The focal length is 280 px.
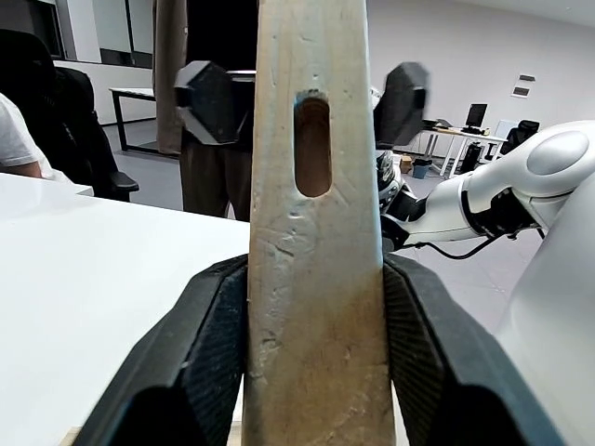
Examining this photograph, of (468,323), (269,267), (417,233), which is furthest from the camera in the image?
(417,233)

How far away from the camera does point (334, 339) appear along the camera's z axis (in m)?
0.077

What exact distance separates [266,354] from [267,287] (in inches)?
0.70

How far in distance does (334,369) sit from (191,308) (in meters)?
0.040

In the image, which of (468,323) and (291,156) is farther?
(291,156)

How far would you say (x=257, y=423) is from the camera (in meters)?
0.074

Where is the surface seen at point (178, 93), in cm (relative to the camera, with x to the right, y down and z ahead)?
(-5.3, -6.1, 11.7)

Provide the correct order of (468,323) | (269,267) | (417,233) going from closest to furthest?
(468,323)
(269,267)
(417,233)

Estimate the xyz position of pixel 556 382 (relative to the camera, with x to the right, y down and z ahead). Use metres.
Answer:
(0.173, 0.098, 0.192)

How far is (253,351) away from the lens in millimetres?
77

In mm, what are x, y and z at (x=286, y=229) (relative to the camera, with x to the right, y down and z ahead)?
(-5, -3, 82)

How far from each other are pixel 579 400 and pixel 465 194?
8.04 inches

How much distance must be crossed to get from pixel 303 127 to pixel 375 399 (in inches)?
3.50

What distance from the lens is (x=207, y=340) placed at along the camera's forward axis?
0.059m

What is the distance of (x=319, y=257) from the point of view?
0.265 feet

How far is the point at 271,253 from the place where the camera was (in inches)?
3.19

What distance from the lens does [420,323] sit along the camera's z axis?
2.38 inches

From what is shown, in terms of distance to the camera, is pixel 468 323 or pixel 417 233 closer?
pixel 468 323

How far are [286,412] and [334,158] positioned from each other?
0.073 meters

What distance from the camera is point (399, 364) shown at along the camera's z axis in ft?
0.234

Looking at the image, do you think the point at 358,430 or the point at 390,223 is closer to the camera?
the point at 358,430

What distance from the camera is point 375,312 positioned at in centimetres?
7.8

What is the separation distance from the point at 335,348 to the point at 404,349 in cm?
1.8
